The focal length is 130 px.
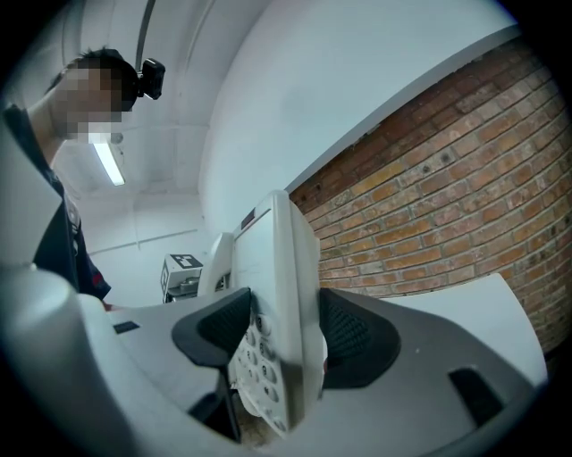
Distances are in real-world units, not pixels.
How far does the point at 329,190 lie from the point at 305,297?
63.8 cm

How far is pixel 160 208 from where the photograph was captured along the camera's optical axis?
7.108 ft

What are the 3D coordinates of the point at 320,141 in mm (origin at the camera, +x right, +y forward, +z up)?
(134, 472, 329)

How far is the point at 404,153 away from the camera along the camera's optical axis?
36.6 cm

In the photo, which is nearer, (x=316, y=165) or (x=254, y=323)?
(x=254, y=323)

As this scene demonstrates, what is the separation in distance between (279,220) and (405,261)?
60.9cm

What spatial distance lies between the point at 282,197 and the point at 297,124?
2.028 ft

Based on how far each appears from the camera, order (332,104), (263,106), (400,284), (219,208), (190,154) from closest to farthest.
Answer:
1. (332,104)
2. (400,284)
3. (263,106)
4. (219,208)
5. (190,154)

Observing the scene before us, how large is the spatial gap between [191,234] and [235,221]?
1858mm

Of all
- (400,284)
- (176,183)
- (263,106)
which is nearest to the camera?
(400,284)

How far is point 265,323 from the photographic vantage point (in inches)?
3.12

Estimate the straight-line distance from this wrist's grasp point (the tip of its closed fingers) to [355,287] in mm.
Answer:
682

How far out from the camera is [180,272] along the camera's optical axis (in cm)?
17.9

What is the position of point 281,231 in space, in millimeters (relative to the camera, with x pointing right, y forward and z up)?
(-3, 85, -4)

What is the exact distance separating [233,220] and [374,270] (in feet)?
4.029

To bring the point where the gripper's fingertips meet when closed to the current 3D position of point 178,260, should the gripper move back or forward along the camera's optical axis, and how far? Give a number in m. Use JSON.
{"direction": "forward", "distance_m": 0.098}

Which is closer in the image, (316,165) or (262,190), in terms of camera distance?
(316,165)

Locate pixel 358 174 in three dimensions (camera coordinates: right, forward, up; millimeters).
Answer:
(312, 519, 219)

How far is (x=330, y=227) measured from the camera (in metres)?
0.682

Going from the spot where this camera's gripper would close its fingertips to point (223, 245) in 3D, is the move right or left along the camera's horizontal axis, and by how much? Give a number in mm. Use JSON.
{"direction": "left", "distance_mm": 54}

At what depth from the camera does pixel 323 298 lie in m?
0.083

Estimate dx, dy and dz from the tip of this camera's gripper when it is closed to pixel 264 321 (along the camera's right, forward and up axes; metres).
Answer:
(-0.008, -0.026, -0.013)

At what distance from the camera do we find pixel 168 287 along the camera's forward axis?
0.161 m

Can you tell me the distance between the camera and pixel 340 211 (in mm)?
625

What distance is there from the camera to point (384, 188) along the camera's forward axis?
454 mm

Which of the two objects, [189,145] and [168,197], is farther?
[168,197]

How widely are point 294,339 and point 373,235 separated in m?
0.586
